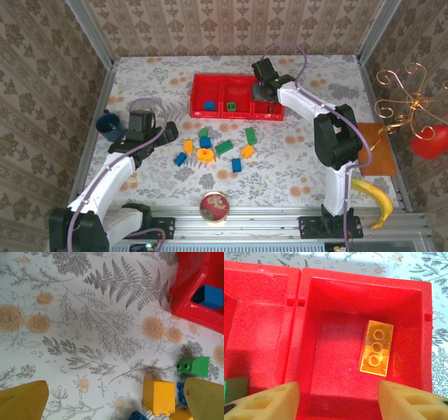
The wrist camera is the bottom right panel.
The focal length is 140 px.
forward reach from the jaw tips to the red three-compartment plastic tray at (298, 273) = 6.6 centimeters
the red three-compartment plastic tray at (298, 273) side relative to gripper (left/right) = left
